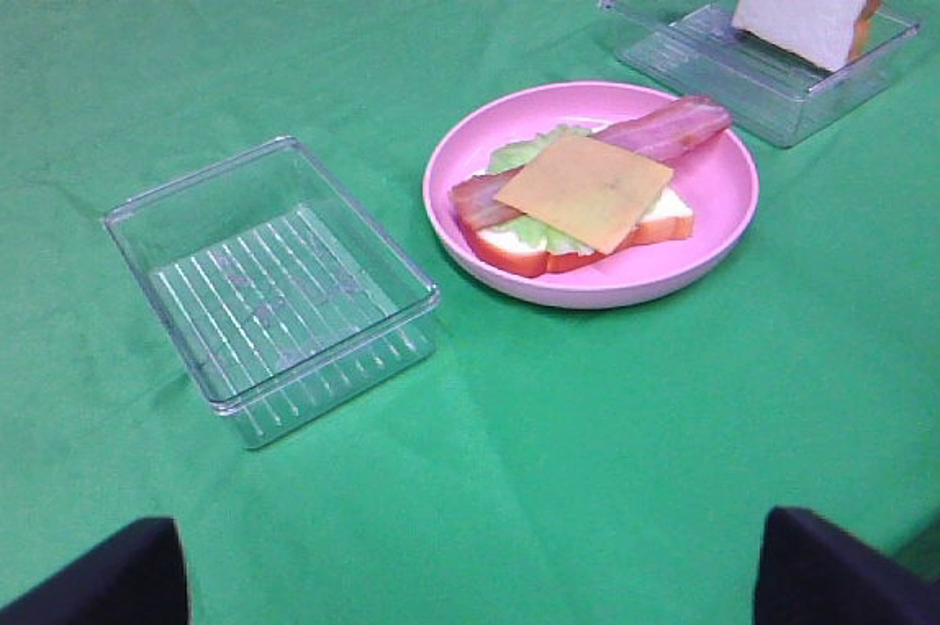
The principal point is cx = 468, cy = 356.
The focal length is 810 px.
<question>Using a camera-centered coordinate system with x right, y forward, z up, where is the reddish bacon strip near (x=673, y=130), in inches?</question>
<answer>(5.4, 21.2, 5.9)</answer>
